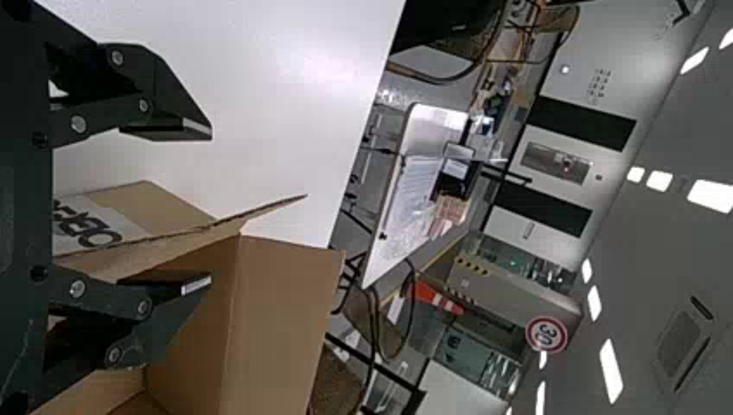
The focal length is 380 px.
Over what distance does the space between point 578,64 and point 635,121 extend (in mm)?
1822

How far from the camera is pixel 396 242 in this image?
129.7 cm

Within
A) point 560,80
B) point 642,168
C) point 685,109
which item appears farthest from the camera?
point 560,80

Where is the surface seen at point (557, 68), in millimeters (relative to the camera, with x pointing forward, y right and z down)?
(8886, 4559, -3301)

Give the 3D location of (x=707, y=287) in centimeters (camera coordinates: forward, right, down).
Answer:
(338.0, 310.9, 74.8)

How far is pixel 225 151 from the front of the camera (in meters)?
0.351

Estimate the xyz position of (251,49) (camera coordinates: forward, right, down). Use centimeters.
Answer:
(33.0, -10.2, -13.9)

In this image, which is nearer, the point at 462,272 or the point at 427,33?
the point at 427,33

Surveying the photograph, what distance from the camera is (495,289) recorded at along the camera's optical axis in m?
7.778

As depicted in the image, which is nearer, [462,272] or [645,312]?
[645,312]

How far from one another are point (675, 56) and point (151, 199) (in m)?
10.575

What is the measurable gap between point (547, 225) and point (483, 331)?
11.196 feet

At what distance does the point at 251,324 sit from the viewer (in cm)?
25.9

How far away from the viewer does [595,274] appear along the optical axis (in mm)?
7564

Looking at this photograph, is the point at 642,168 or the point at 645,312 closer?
the point at 645,312

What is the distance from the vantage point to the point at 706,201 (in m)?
4.116

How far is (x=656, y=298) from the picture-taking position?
4333mm

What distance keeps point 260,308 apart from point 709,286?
4504 millimetres

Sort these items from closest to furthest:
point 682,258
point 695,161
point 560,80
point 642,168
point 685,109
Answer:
1. point 682,258
2. point 695,161
3. point 685,109
4. point 642,168
5. point 560,80

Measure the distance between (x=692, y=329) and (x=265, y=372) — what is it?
4320 millimetres

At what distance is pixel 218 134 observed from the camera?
33.7 centimetres

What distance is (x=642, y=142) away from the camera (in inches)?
330.17

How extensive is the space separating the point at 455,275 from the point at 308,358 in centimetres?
818.3
